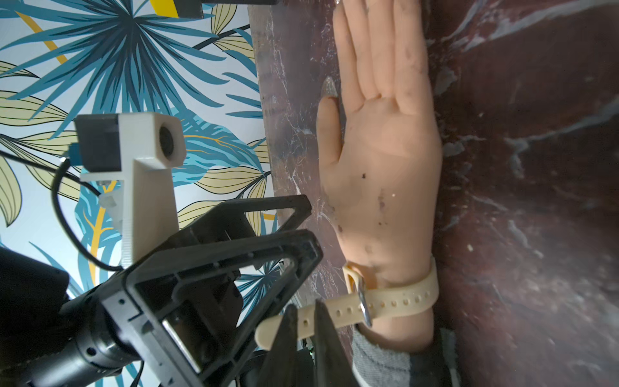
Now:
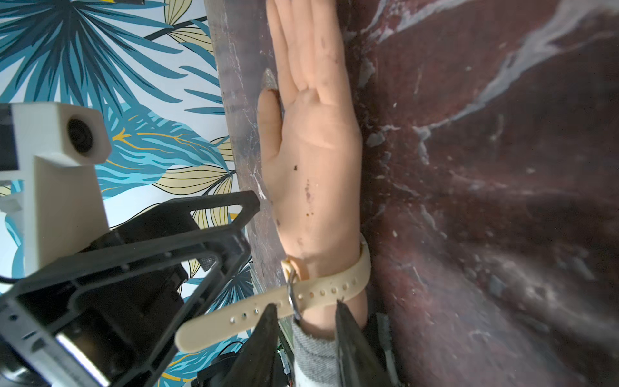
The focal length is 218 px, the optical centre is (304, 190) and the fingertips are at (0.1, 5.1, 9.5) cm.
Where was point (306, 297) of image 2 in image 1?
[377, 306]
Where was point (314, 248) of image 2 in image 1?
[385, 257]
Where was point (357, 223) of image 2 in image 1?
[430, 234]
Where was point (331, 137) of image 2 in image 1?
[412, 147]
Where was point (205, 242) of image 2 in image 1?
[283, 245]
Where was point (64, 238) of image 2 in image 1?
[150, 233]
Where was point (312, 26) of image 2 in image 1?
[393, 37]
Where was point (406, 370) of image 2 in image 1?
out of view
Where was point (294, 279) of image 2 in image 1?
[364, 287]
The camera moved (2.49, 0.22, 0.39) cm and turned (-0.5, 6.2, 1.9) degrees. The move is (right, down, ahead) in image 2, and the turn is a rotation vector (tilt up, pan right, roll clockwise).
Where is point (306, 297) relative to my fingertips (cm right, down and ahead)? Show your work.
In image 1: (377, 306)
Lens distortion: small
With the camera's turn undone = (377, 306) rotated by (0.5, -6.2, -1.9) degrees = (355, 298)
Parallax in x = 355 - 306 = 49 px
Pixels from centre = 355 - 304 = 51 px
Depth = (focal length * move right - pixels from centre * move ahead) / parallax = (218 * 2.49 - 51 * 0.39) / 49 = (542.82 - 19.89) / 49 = 522.93 / 49 = 10.7 cm
Right of the camera ~ 0.1 cm
Down from the camera ~ 4.9 cm
From the fingertips = (right, down, depth) - fingertips = (0.1, 4.9, 10.7) - (0.1, 5.1, 9.5) = (0.0, -0.2, 1.2) cm
Would the fingertips close on that exact spot? maybe
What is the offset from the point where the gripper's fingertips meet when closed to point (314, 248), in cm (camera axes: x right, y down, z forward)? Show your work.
In image 1: (385, 257)
Lens distortion: small
With the camera's turn undone = (385, 257) rotated by (0.5, -6.2, -1.9) degrees = (361, 250)
Parallax in x = 361 - 314 = 47 px
Pixels from centre = 361 - 304 = 57 px
Depth = (focal length * move right - pixels from centre * move ahead) / parallax = (218 * 2.49 - 57 * 0.39) / 47 = (542.82 - 22.23) / 47 = 520.59 / 47 = 11.1 cm
Right of the camera ~ 0.5 cm
Down from the camera ~ 2.8 cm
From the fingertips = (right, down, depth) - fingertips = (0.5, 2.8, 11.1) - (0.1, 5.1, 9.5) = (0.4, -2.3, 1.6) cm
Would the fingertips close on that exact spot? no
